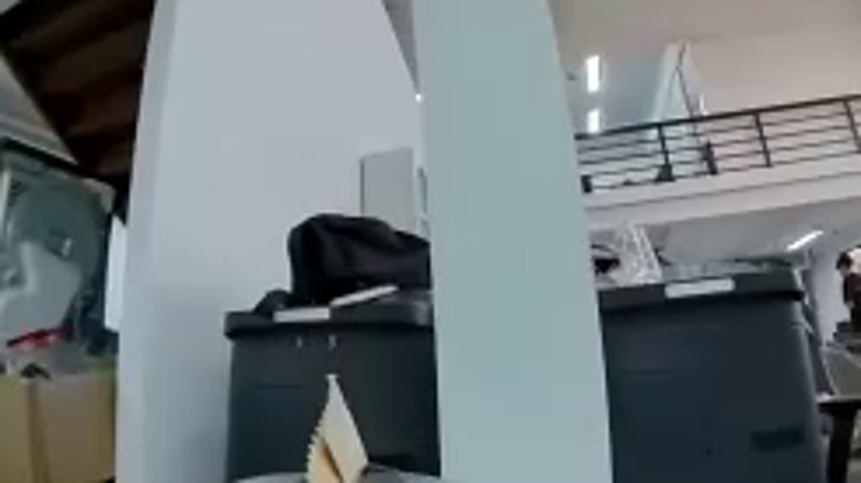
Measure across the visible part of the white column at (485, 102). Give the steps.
Physical size ≈ 19.9 cm
Opposite edges: (423, 107), (566, 96)
Size in the image = sqrt((566 - 423)^2 + (107 - 96)^2) = 143 px
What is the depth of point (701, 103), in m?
5.60
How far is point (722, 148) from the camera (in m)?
5.43
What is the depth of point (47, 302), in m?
1.77
